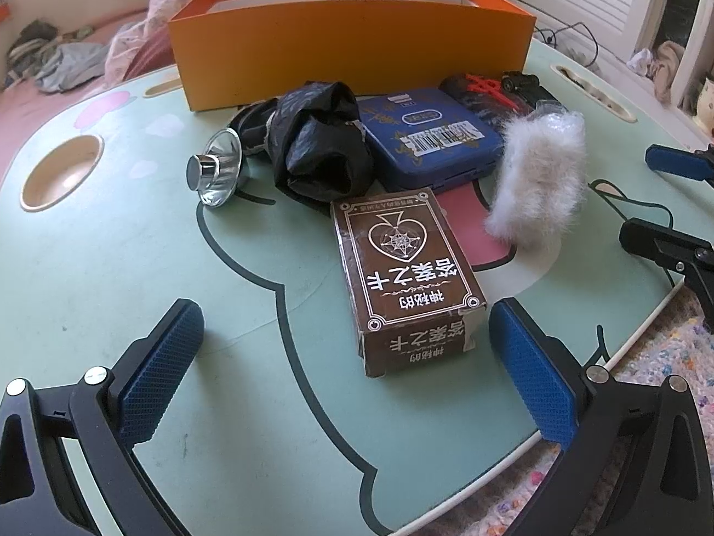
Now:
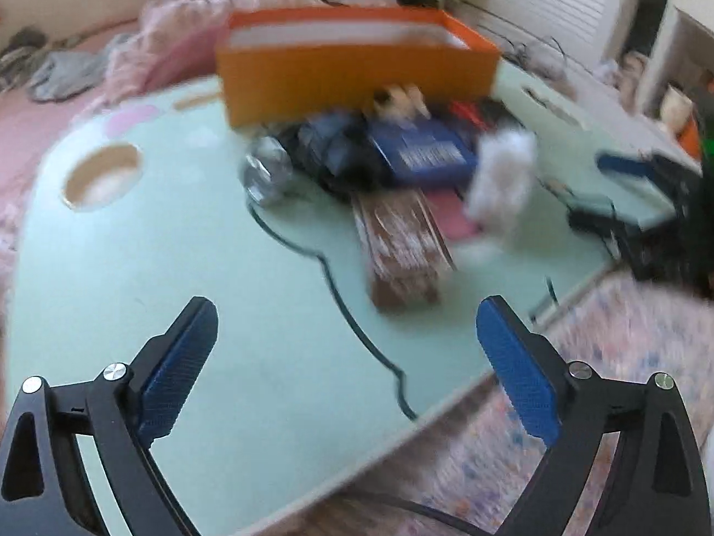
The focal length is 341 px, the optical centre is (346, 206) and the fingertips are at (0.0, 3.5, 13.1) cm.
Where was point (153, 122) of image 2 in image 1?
[122, 110]
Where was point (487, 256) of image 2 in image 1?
[519, 289]
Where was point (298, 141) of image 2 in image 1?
[265, 125]
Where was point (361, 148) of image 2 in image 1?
[335, 131]
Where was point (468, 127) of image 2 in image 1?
[493, 109]
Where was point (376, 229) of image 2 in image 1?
[365, 251]
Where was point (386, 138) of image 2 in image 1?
[382, 121]
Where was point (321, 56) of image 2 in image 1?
[303, 21]
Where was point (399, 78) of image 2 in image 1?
[406, 50]
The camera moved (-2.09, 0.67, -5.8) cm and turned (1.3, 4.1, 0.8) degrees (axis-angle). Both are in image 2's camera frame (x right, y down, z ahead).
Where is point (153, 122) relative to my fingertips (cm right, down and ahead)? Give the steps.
Same point in image 1: (122, 110)
Lens distortion: too large to triangulate
Depth ~ 27.2 cm
Right of the camera ~ -17.8 cm
Down from the camera ~ -7.7 cm
From the fingertips = (right, down, depth) - fingertips = (-17.8, -7.7, 27.2) - (0.0, 3.5, 13.1) = (-17.8, -11.2, 14.1) cm
Between the fingers? no
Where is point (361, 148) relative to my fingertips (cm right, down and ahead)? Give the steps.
Same point in image 1: (335, 131)
Lens distortion: small
Corrected for the turn = (335, 131) rotated by (-1.3, -4.1, -0.8) degrees = (310, 139)
Shift in x = 310 - 361 = -51 px
Pixels from centre = 310 - 346 = -36 px
Depth = (focal length * move right - pixels from centre * move ahead) / shift = (341 * (-2.09) - (-36) * (-5.8)) / (-51) = (-712.69 - 208.8) / (-51) = -921.49 / (-51) = 18.1 cm
Right of the camera = (x - centre x) * depth / focal length = (361 - 346) * 18.1 / 341 = 0.8 cm
Down from the camera = (y - centre y) * depth / focal length = (148 - 206) * 18.1 / 341 = -3.1 cm
From the fingertips = (right, down, depth) - fingertips = (0.8, -3.1, 18.1) - (0.0, 3.5, 13.1) = (0.8, -6.6, 5.0) cm
Between the fingers? no
